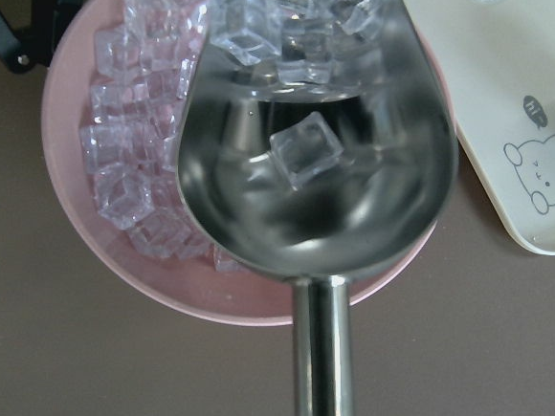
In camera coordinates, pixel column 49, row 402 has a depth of 253 mm.
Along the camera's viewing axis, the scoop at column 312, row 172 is 139 mm out.
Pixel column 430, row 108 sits 144 mm from the camera.
